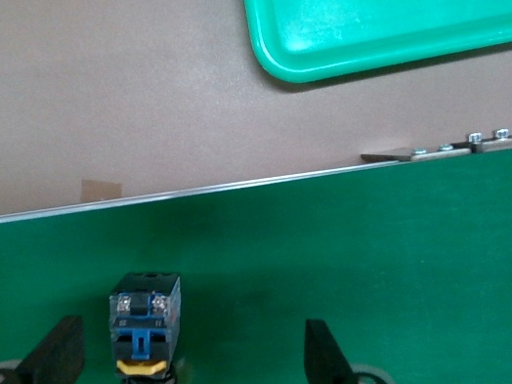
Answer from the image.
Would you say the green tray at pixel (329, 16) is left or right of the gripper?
I'm going with right.
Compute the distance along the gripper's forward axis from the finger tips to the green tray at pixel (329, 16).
Around 111 mm to go.
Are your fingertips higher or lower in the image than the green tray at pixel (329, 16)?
In the image, the fingertips appear lower than the green tray at pixel (329, 16).
